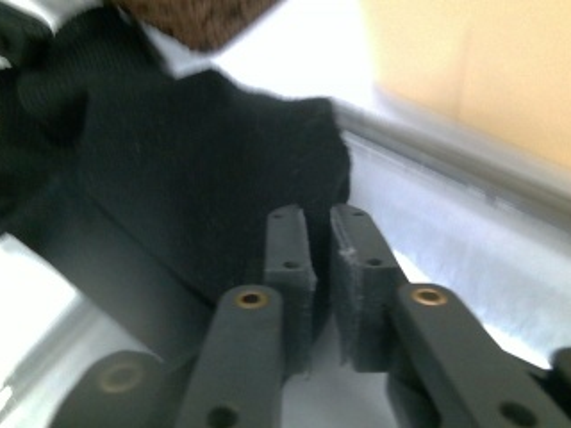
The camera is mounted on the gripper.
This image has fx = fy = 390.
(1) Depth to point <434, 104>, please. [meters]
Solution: ~0.154 m
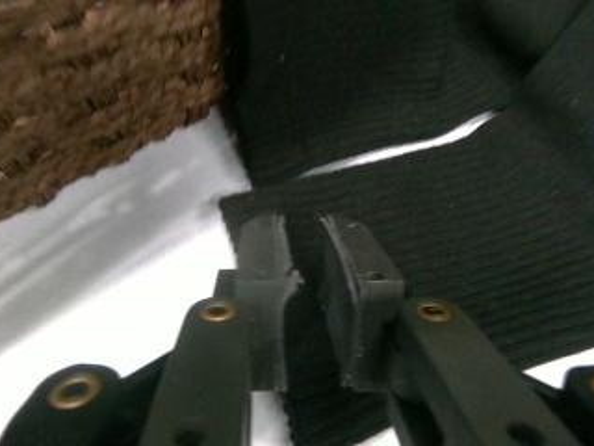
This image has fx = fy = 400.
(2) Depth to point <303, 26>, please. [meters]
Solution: ~0.111 m
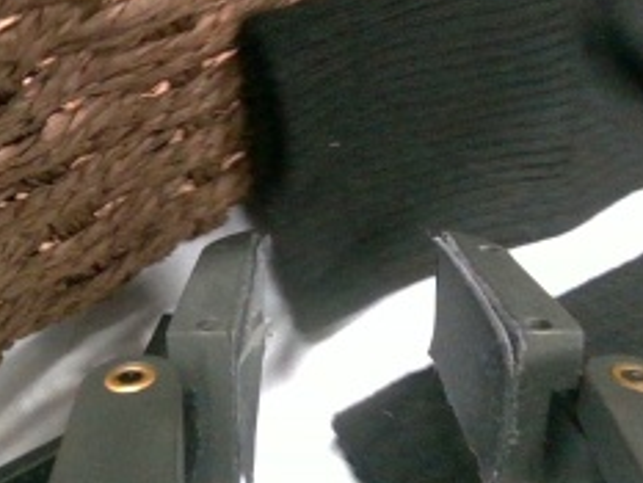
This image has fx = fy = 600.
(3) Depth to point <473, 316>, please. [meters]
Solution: ~0.081 m
